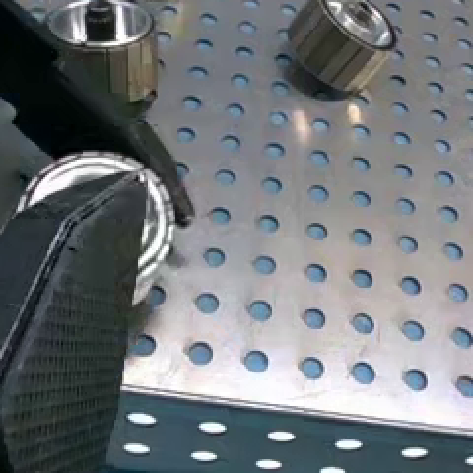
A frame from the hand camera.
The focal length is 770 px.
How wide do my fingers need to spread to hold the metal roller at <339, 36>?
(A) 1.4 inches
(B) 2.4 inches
A
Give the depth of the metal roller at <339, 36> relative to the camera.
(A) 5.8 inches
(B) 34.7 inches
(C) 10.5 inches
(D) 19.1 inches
C
